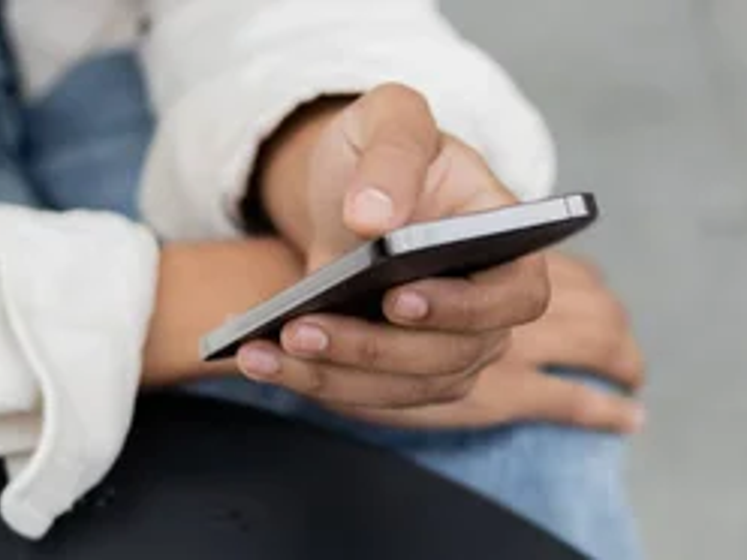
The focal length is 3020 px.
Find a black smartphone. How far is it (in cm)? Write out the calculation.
Pixel: (411, 263)
Endpoints: (203, 338), (594, 200)
Size in pixels = √((594 − 203)² + (338 − 200)²) = 415 px
Real size ≈ 13.5 cm
Distance from the camera = focal length × real size / size in pixels = 3020 × 13.5 / 415 = 98.2 cm
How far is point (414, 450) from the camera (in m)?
1.21
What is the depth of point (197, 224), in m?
1.26
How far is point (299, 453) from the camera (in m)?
1.17
